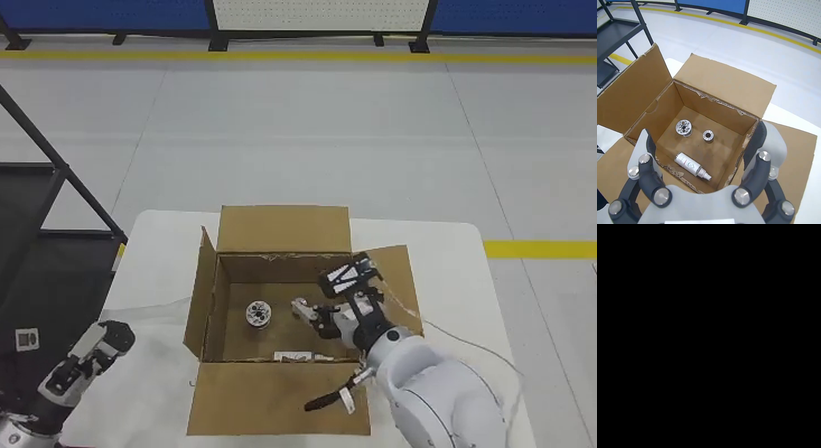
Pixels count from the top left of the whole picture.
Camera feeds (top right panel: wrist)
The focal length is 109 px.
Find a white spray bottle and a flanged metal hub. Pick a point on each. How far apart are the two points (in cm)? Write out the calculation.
White spray bottle: pixel (691, 166), depth ≈ 35.2 cm
Flanged metal hub: pixel (683, 128), depth ≈ 39.7 cm
Offset in the image plane ≈ 12.5 cm
Depth offset = 39.7 - 35.2 = 4.5 cm
Distance = √(offset in the image plane² + depth offset²) = √(12.5² + 4.5²) = 13.3 cm
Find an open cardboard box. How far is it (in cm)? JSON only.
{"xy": [719, 114], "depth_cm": 38.1}
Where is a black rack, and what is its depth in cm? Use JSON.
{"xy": [612, 33], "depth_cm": 56.5}
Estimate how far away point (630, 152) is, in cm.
26.3
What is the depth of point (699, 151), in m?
0.407
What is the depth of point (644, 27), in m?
0.573
